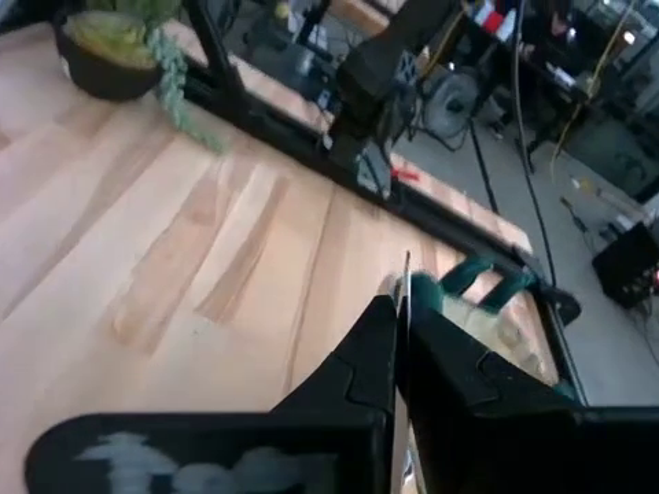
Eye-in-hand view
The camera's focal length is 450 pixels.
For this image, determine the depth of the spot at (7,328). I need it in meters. 0.285 metres, roughly.
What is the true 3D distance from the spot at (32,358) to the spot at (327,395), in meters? Close to 0.285 metres.
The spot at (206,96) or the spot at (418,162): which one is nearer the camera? It looks like the spot at (206,96) is nearer.
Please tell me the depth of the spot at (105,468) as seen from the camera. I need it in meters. About 0.038 metres from the camera.
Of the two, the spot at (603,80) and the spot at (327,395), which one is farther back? I'd go with the spot at (603,80).
